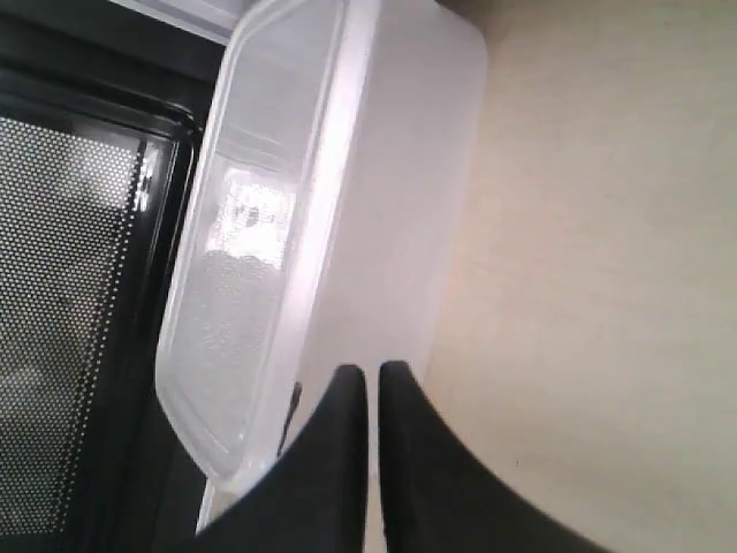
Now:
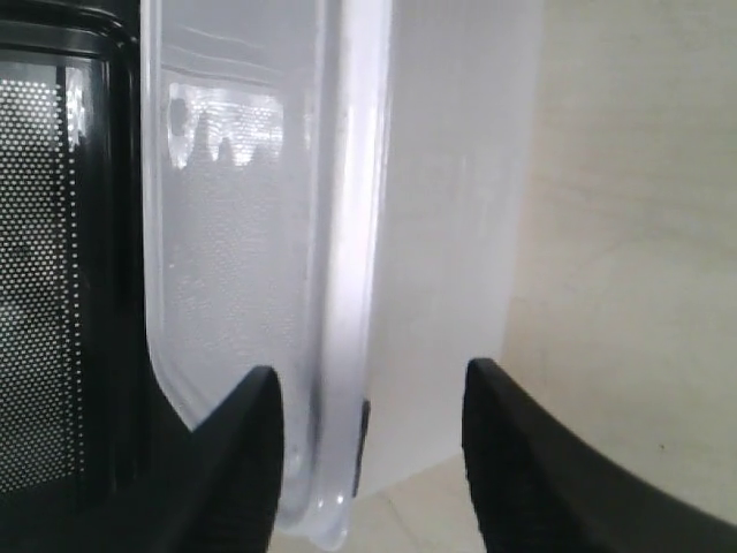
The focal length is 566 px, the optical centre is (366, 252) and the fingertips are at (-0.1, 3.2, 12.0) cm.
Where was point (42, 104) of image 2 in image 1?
[123, 164]
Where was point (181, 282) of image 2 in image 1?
[192, 306]
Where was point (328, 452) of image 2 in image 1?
[261, 419]
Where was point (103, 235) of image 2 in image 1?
[137, 291]
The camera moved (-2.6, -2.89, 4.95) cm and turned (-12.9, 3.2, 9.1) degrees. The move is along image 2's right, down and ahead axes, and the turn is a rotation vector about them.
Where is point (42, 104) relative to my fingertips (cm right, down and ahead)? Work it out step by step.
In image 1: (123, 164)
Lens distortion: small
Corrected for the turn = (123, 164) rotated by (12.9, -3.2, -9.1) degrees = (47, 69)
Shift in y = 69 − 104 = -35 px
Pixels from centre = 69 − 252 = -183 px
Depth = (focal length × move down − pixels from centre × move ahead) / shift = (566 × (-2.89) − (-183) × 4.95) / (-35) = (-1635.74 − (-905.85)) / (-35) = -729.89 / (-35) = 20.9 cm
Right of the camera ≈ -11.8 cm
Down from the camera ≈ -5.4 cm
Offset = (right, down, depth) − fingertips = (-11.8, -5.4, 20.9) − (-0.1, 3.2, 12.0) = (-11.7, -8.6, 8.9) cm
Would closing now pinch that exact spot? no
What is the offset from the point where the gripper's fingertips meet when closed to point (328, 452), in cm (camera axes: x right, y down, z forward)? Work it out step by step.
In image 1: (261, 419)
Lens distortion: small
Corrected for the turn = (261, 419) rotated by (12.9, -3.2, -9.1) degrees = (250, 305)
Shift in y = 305 − 452 = -147 px
Pixels from centre = 305 − 252 = 53 px
Depth = (focal length × move down − pixels from centre × move ahead) / shift = (566 × (-2.89) − 53 × 4.95) / (-147) = (-1635.74 − 262.35) / (-147) = -1898.09 / (-147) = 12.9 cm
Right of the camera = (x − centre x) × depth / focal length = (328 − 366) × 12.9 / 566 = -0.9 cm
Down from the camera = (y − centre y) × depth / focal length = (452 − 252) × 12.9 / 566 = 4.6 cm
Offset = (right, down, depth) − fingertips = (-0.9, 4.6, 12.9) − (-0.1, 3.2, 12.0) = (-0.8, 1.4, 0.9) cm
Would closing now pinch that exact spot? maybe
